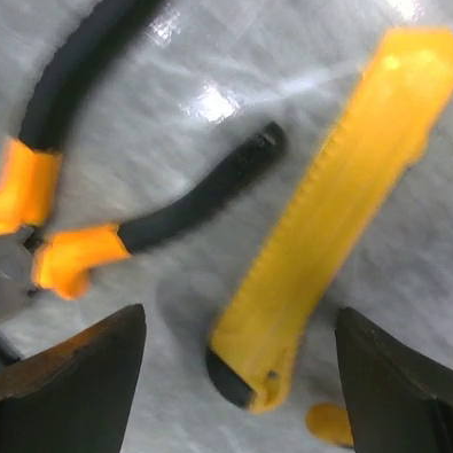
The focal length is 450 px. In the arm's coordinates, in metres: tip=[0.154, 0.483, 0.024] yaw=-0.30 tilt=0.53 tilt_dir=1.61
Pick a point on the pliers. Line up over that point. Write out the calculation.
Pliers: at (17, 264)
Spot straight below the gripper: (237, 317)
Offset right in the picture ~ -0.076 m
Offset up in the picture ~ 0.014 m
Picture right, in the arm's axes = (cos(yaw), sin(yaw)) = (cos(-0.30), sin(-0.30)) = (0.955, -0.296)
Picture up, in the arm's axes = (-sin(yaw), cos(yaw)) = (0.296, 0.955)
Move = offset right * picture right + offset up * picture up = -0.076 * (0.955, -0.296) + 0.014 * (0.296, 0.955) = (-0.068, 0.036) m
New position = tip + move = (0.154, 0.483) + (-0.068, 0.036) = (0.086, 0.519) m
Length of the move = sqrt((-0.068)**2 + 0.036**2) = 0.077 m
Lined up to begin with (within 0.02 m)? 0.077 >= 0.02, so no
